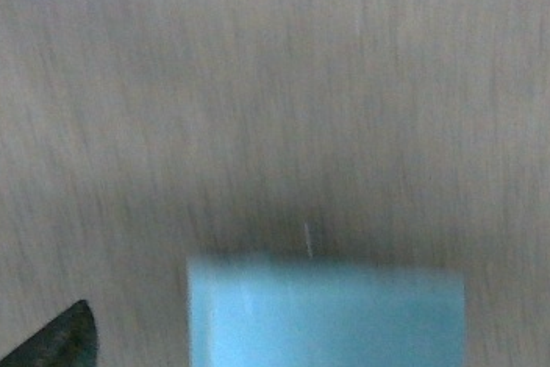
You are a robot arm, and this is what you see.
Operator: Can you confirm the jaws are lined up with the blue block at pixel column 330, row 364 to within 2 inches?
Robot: yes
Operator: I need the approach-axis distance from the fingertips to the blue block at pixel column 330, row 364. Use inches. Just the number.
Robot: 1.2
